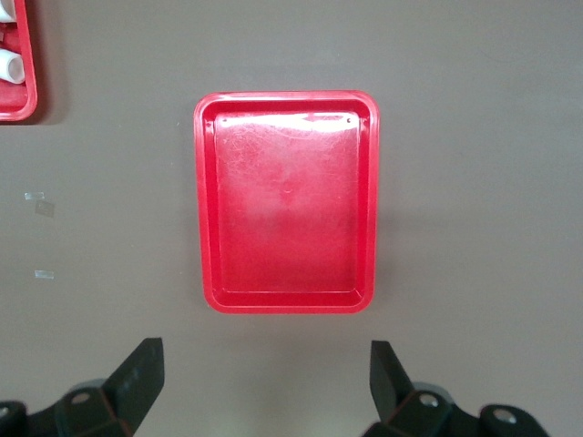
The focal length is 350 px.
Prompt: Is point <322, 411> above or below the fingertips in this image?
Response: Below.

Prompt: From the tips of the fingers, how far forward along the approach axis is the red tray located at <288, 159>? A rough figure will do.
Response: 0.39 metres.

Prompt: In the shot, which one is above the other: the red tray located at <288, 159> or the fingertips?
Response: The red tray located at <288, 159>.

